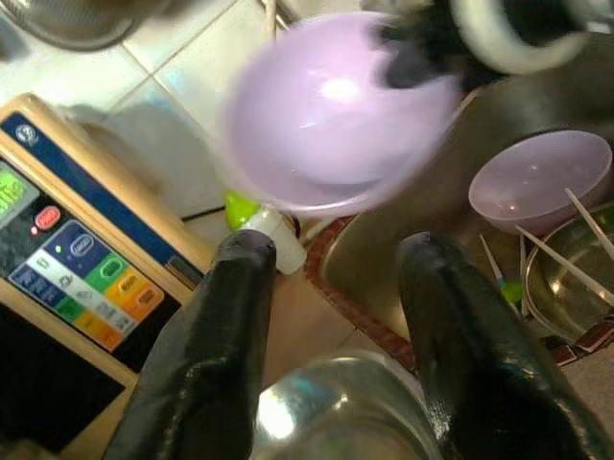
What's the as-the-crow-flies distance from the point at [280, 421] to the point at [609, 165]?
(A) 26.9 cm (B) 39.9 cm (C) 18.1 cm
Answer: B
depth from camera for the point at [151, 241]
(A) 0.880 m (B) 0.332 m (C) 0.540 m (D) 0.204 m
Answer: B
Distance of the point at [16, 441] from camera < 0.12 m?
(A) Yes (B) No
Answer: B
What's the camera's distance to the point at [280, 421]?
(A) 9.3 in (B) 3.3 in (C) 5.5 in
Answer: A
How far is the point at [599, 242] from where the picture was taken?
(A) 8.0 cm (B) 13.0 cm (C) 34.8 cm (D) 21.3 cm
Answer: C
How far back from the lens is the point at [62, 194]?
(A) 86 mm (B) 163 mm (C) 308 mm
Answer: C
